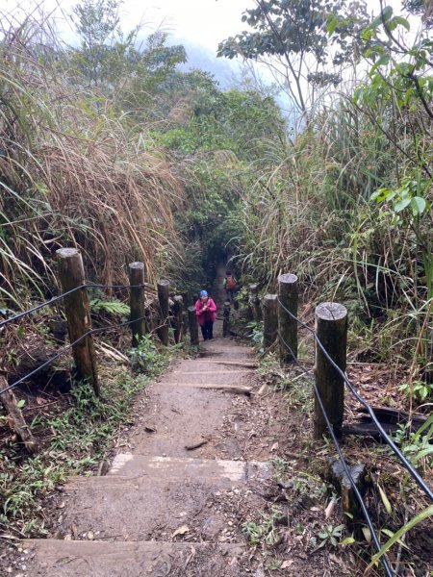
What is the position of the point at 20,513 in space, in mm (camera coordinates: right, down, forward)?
(-856, 982, 1821)

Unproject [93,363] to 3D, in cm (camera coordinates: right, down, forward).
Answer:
(-84, 51, 284)

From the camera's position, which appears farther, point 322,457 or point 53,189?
point 53,189

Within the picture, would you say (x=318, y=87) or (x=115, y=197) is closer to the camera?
(x=115, y=197)

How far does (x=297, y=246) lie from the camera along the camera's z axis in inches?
186

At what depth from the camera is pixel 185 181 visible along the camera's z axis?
792 cm

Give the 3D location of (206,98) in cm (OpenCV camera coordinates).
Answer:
(-27, -507, 1112)

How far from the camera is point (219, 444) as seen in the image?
9.20 ft

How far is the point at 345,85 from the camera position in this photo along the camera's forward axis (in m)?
4.25

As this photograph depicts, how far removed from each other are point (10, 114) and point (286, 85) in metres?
4.50

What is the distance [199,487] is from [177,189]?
17.5ft

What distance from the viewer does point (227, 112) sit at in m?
10.8

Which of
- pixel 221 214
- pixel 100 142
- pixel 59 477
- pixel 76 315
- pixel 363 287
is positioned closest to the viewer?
pixel 59 477

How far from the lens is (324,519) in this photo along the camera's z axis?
176 cm

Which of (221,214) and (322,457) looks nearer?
(322,457)

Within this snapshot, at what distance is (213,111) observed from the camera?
11117 mm

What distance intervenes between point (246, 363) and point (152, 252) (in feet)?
5.55

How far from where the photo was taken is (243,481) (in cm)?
212

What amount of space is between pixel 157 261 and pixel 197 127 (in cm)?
616

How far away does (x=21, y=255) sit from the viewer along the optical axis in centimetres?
324

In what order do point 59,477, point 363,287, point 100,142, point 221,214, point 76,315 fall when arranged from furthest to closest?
1. point 221,214
2. point 100,142
3. point 363,287
4. point 76,315
5. point 59,477

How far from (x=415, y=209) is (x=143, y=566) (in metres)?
1.80

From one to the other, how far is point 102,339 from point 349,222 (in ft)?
8.48
